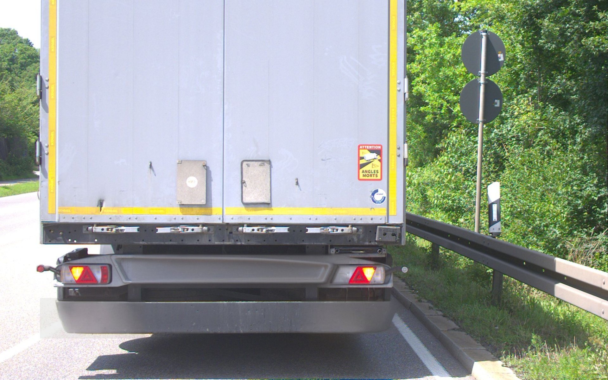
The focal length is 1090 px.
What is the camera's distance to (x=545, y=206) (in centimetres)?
1761

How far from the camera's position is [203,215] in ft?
24.4

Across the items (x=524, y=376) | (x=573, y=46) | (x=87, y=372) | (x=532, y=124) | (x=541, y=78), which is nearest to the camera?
(x=524, y=376)

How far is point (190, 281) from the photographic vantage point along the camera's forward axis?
7715mm

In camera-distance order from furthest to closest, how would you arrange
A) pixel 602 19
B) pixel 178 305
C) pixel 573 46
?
pixel 573 46 > pixel 602 19 > pixel 178 305

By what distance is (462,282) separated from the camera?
43.0 feet

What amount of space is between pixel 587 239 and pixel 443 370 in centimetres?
750

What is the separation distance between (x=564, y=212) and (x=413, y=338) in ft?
22.0

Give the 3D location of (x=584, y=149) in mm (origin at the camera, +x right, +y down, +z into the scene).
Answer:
(4800, -624, 18455)

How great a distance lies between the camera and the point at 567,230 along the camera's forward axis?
15.8 metres

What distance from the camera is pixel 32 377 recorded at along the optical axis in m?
7.67

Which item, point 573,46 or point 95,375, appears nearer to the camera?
point 95,375

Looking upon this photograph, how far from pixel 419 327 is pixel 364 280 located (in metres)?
2.86

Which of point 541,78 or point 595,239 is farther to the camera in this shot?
point 541,78

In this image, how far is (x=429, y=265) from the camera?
50.5 ft

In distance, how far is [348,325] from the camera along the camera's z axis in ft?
25.0

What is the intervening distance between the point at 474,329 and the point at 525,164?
426 inches

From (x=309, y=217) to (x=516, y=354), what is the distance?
6.79 feet

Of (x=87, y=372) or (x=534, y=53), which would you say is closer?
(x=87, y=372)

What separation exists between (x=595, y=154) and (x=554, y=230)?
132 cm

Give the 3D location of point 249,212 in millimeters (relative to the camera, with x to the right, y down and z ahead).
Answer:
(-359, 175, 7443)

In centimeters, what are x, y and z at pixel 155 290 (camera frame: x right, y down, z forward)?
(-113, 80, 840)

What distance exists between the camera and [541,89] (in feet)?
68.6
